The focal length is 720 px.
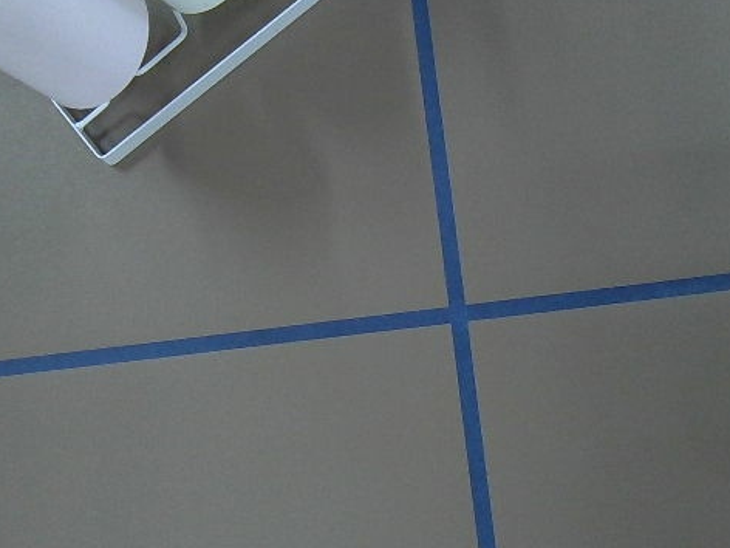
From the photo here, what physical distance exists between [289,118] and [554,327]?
205 mm

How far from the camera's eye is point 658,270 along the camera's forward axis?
416 mm

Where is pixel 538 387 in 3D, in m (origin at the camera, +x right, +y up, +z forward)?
(0.101, -0.066, 0.414)

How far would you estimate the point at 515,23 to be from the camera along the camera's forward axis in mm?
446

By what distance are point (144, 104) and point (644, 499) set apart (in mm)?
384

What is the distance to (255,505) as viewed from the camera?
0.42 metres

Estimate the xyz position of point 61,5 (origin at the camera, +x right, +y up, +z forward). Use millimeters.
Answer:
(-135, 119, 330)

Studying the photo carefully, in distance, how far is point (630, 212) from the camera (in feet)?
1.39

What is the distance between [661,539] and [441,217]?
0.22 metres

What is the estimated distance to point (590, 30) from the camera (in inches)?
17.34

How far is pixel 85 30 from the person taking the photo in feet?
1.13

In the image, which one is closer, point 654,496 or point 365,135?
point 654,496

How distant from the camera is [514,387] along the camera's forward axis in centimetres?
41.5

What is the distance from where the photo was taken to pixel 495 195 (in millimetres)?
432

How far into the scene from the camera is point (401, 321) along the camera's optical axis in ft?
1.40

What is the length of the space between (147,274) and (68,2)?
169mm

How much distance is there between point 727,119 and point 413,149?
185 mm

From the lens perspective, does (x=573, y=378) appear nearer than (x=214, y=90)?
Yes

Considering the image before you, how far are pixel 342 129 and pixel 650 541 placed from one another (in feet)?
0.99

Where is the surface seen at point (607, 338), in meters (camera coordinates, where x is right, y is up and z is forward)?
(0.141, -0.037, 0.413)

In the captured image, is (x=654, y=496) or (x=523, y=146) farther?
(x=523, y=146)
